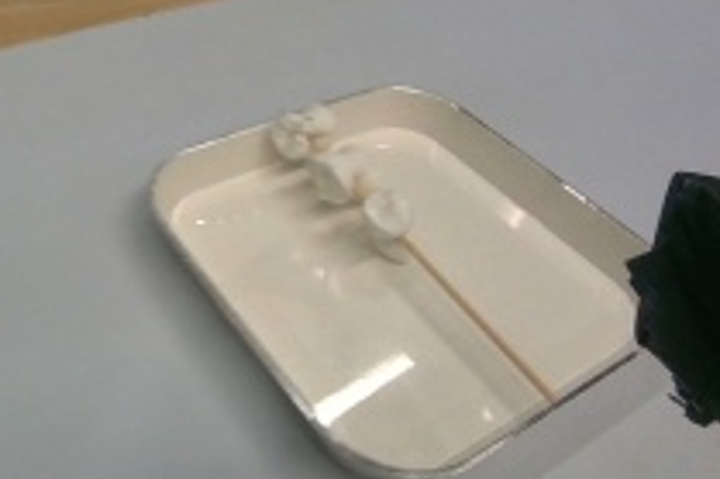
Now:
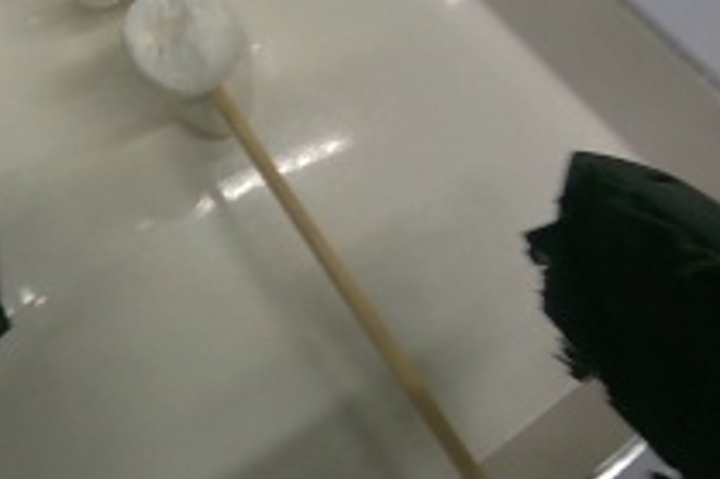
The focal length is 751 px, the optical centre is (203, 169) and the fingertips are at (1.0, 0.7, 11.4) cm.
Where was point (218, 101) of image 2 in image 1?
[404, 243]
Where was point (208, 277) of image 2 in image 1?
[407, 324]
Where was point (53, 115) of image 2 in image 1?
[319, 253]
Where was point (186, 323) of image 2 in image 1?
[400, 340]
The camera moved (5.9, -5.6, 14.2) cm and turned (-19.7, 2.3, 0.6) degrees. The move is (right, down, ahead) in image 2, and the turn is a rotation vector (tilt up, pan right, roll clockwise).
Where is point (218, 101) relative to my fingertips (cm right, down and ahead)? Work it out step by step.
Same point in image 1: (404, 243)
Lens distortion: small
Without the rotation = (404, 243) rotated by (19.7, -2.3, -0.6) degrees = (376, -21)
Parallax in x = 376 - 218 = 158 px
Pixels from centre = 376 - 203 = 173 px
Depth = (focal length · move right - pixels from centre · move ahead) / parallax = (751 · 5.9 - 173 · 14.2) / 158 = (4430.9 - 2456.6) / 158 = 1974.3 / 158 = 12.5 cm
Right of the camera = (x - centre x) · depth / focal length = (218 - 203) · 12.5 / 751 = 0.2 cm
Down from the camera = (y - centre y) · depth / focal length = (101 - 169) · 12.5 / 751 = -1.1 cm
Offset = (right, down, depth) - fingertips = (0.2, -1.1, 12.5) - (1.0, 0.7, 11.4) = (-0.8, -1.8, 1.1) cm
Between the fingers? no
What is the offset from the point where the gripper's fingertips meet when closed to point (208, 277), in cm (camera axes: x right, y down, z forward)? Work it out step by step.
Same point in image 1: (407, 324)
Lens distortion: small
Without the rotation = (407, 324) rotated by (19.7, -2.3, -0.6) degrees = (373, 61)
Parallax in y = 61 - 277 = -216 px
Pixels from centre = 61 - 169 = -108 px
Depth = (focal length · move down - pixels from centre · move ahead) / parallax = (751 · (-5.6) - (-108) · 14.2) / (-216) = (-4205.6 - (-1533.6)) / (-216) = -2672 / (-216) = 12.4 cm
Right of the camera = (x - centre x) · depth / focal length = (208 - 203) · 12.4 / 751 = 0.1 cm
Down from the camera = (y - centre y) · depth / focal length = (277 - 169) · 12.4 / 751 = 1.8 cm
Offset = (right, down, depth) - fingertips = (0.1, 1.8, 12.4) - (1.0, 0.7, 11.4) = (-0.9, 1.1, 1.0) cm
Between the fingers? maybe
